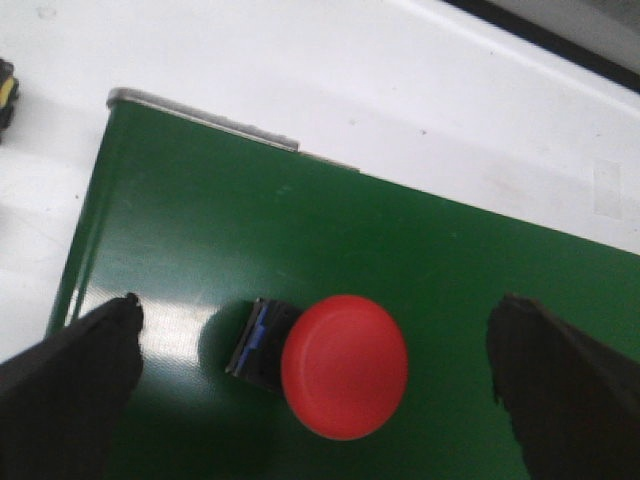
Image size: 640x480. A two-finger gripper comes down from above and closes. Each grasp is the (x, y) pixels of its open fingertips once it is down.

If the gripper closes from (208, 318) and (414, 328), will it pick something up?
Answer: Yes

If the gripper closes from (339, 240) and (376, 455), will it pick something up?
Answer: Yes

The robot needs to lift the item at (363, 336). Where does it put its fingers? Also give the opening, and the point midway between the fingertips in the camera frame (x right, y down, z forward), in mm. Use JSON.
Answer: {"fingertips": [[297, 455], [337, 268]], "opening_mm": 65, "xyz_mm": [-1, 50, 176]}

